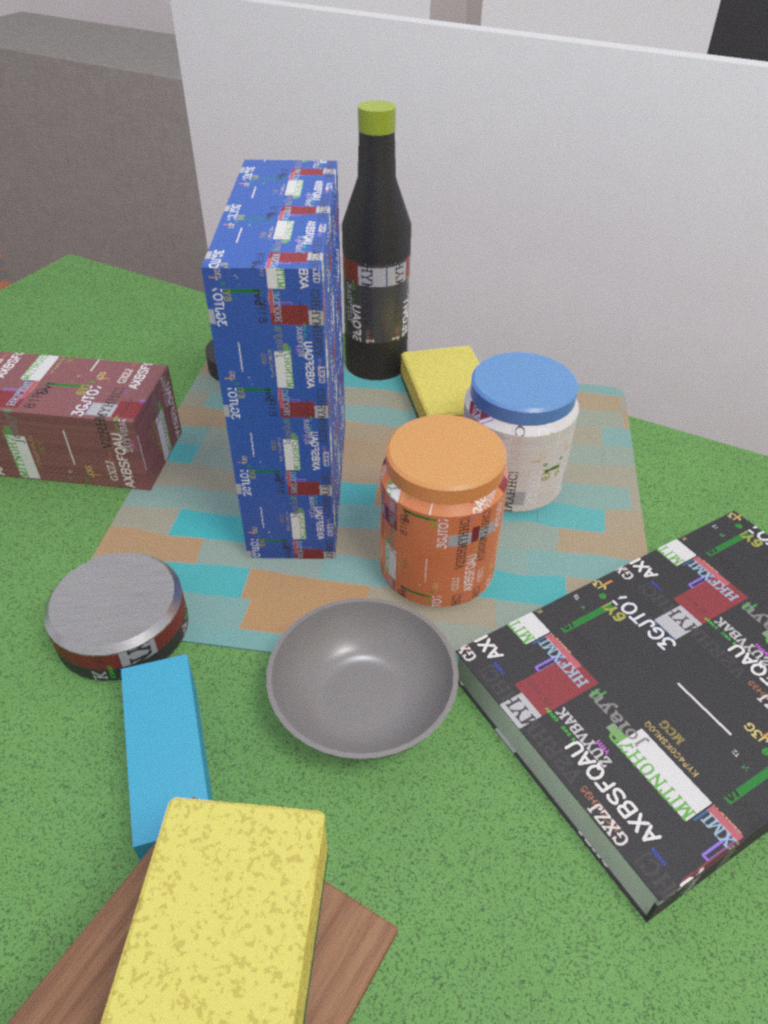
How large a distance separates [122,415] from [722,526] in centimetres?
44.5

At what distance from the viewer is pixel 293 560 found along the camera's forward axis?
0.563 metres

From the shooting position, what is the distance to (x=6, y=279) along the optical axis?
2499 millimetres

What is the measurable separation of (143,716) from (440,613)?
0.203 metres

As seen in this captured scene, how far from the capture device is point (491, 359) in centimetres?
58.1

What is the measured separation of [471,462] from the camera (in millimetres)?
474

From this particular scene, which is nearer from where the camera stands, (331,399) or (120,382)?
(331,399)

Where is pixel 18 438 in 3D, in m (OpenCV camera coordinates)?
(-0.281, -0.057, 0.596)

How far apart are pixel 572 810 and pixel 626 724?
5.7 centimetres

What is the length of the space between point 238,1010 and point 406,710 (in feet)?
0.732

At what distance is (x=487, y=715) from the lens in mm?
471

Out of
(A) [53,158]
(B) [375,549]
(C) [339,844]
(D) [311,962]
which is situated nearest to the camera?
(D) [311,962]

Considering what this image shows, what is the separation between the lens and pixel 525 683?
1.498 ft

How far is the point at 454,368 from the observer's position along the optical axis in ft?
2.293

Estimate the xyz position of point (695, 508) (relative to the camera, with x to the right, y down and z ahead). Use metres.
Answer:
(0.245, -0.003, 0.610)

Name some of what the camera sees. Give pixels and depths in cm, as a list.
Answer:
- bottle (376, 252): 64.8 cm
- can (116, 615): 47.9 cm

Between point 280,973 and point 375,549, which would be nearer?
point 280,973

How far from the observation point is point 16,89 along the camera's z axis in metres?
1.825
